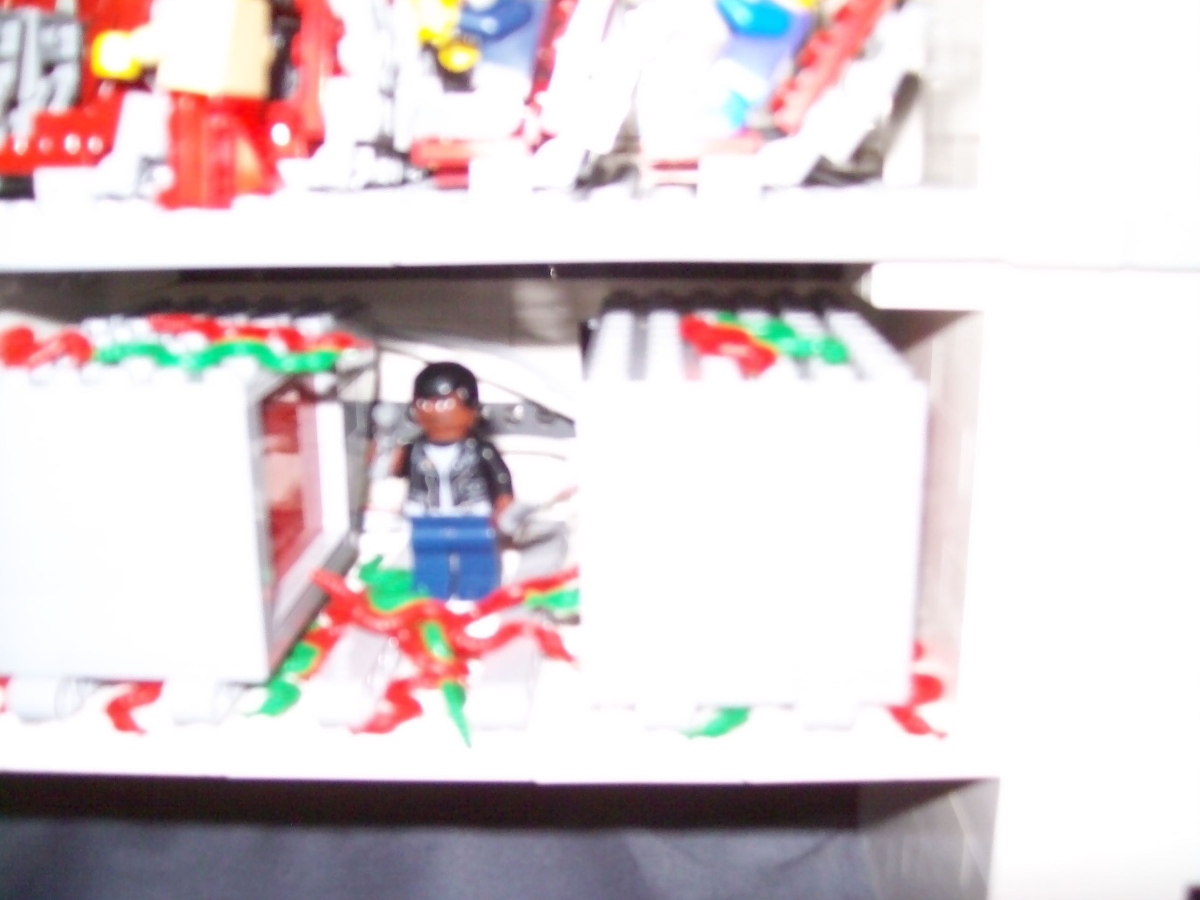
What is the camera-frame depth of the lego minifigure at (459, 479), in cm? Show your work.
Edge pixels: (424, 369), (481, 596)
Actual span across the view ~ 4.2 cm
Apparent span = sqrt((481 - 424)**2 + (596 - 369)**2) = 234 px
Focal length ~ 1250 px
Depth = focal length * actual span / apparent span = 1250 * 4.2 / 234 = 22.4 cm
